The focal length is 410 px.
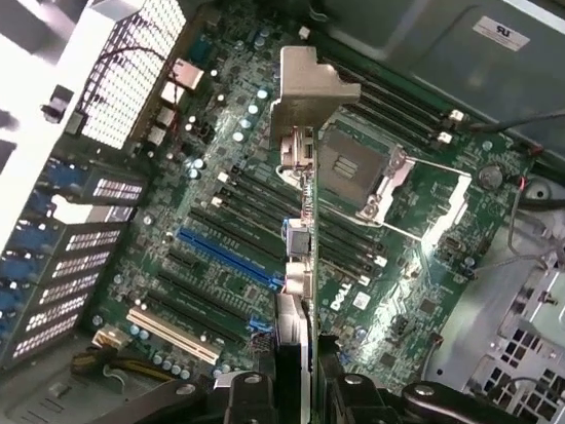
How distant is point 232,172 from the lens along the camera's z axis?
34.4 centimetres

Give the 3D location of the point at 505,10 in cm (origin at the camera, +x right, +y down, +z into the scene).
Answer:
(11.7, -10.5, 21.7)

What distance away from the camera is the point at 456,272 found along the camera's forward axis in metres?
0.352

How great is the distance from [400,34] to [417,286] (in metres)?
0.204

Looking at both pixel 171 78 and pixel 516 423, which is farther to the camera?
pixel 171 78

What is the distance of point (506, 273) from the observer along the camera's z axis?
0.366 meters

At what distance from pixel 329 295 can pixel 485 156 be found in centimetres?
18.0

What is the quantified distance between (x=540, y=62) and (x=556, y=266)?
194mm

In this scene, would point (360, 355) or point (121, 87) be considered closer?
point (121, 87)

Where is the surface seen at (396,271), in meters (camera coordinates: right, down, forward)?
(0.099, 0.052, 0.352)

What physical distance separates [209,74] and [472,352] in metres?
0.343

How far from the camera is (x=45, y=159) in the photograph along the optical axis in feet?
0.663

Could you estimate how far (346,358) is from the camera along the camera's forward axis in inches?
13.73

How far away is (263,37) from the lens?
35.2 cm

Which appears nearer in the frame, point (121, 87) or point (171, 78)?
point (121, 87)

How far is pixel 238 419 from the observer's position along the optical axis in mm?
84

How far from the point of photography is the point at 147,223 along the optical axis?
0.350m
